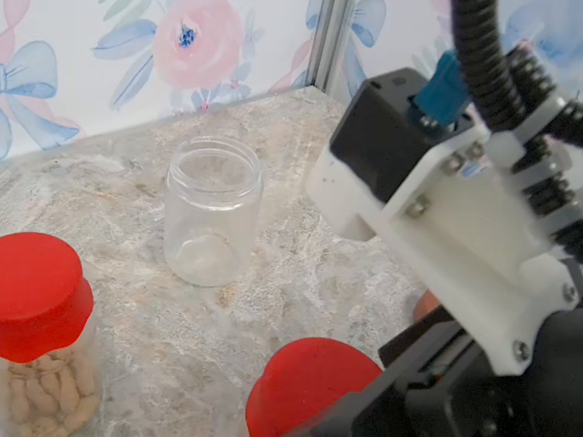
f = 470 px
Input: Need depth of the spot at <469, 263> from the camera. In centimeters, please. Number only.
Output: 16.0
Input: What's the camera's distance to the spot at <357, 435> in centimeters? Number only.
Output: 13.2
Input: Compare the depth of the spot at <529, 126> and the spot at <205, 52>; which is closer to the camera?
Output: spot at <529, 126>
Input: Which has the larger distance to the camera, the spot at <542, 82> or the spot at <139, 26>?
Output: spot at <139, 26>
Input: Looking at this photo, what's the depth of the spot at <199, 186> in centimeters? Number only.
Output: 36.5
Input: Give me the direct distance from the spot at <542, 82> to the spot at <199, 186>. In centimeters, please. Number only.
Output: 26.4
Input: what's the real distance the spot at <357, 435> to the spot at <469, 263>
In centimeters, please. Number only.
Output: 6.3
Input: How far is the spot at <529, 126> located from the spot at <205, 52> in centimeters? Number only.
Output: 59.1
